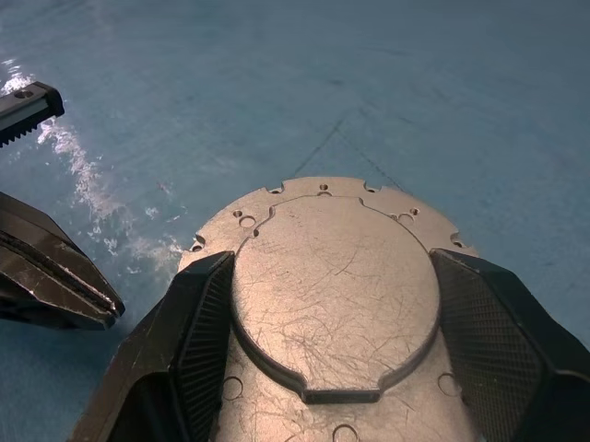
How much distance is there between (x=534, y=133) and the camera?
0.218m

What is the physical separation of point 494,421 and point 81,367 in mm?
139

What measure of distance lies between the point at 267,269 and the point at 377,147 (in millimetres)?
142

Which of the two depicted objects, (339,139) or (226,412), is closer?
(226,412)

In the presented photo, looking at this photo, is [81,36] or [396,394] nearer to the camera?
[396,394]

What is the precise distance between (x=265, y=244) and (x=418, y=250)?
4.4 centimetres

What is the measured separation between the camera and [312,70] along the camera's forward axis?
0.908 feet

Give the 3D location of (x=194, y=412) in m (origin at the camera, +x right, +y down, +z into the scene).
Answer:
(-0.019, 0.037, 0.070)

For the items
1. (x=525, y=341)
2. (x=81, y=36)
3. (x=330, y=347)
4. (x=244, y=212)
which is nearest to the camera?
(x=525, y=341)

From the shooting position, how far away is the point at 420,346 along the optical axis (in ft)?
0.281

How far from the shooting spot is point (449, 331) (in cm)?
9.0

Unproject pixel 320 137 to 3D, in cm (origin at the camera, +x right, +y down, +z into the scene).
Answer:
(1.8, -5.2, 22.3)

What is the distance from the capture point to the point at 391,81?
0.261 metres

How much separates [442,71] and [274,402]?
268mm

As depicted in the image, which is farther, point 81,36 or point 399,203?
point 81,36

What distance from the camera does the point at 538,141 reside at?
213 mm

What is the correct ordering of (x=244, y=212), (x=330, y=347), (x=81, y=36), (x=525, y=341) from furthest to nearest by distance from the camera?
(x=81, y=36), (x=244, y=212), (x=330, y=347), (x=525, y=341)

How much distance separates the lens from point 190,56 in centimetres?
30.4

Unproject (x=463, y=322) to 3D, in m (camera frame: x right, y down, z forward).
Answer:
(0.040, 0.024, 0.085)

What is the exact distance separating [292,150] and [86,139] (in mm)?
138

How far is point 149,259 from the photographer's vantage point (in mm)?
169

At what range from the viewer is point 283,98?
25.3 centimetres
